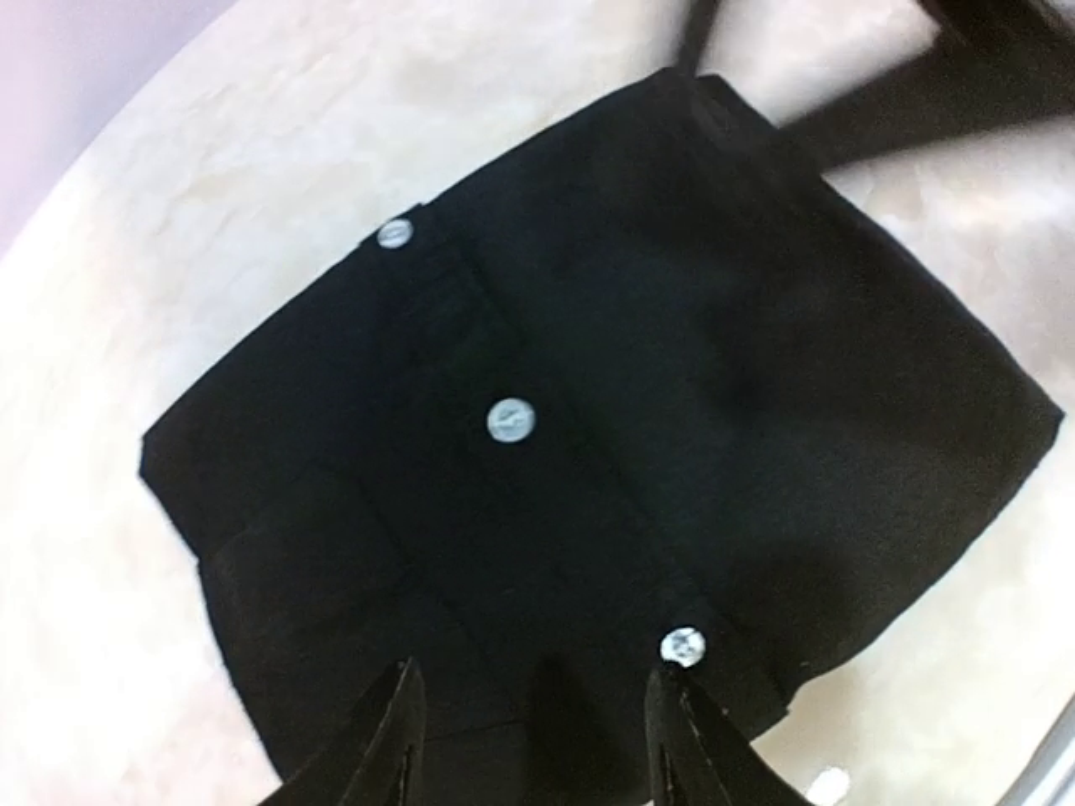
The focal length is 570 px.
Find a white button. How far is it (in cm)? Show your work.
Position in the image: (513, 418)
Endpoints: (487, 420), (534, 420)
Apparent span = 534 - 487 = 47 px
True span ≈ 1.5 cm
Distance = focal length * true span / apparent span = 570 * 1.5 / 47 = 18.2 cm
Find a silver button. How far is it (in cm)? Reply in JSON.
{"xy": [397, 230], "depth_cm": 20.4}
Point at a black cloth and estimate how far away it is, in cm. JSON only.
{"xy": [781, 432], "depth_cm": 16.4}
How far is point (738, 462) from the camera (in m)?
0.163
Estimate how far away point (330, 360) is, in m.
0.196
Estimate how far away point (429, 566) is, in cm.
16.7
